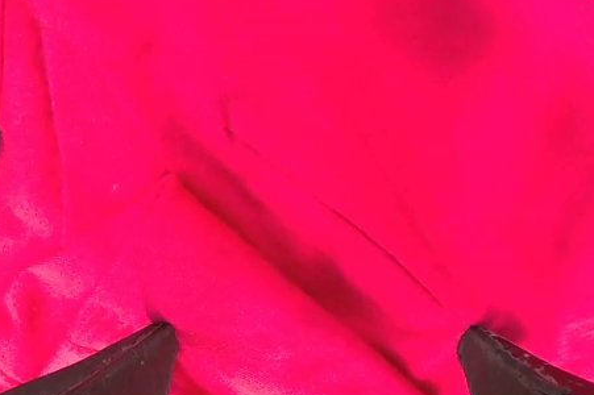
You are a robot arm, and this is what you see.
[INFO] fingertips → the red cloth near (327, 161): 0.054 meters
